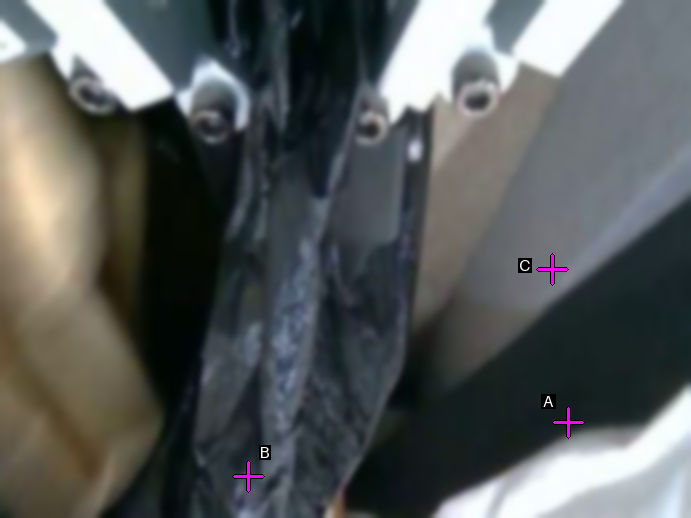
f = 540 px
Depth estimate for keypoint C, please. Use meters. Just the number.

0.530

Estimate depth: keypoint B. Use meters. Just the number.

0.112

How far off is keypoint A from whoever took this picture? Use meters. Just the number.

0.445

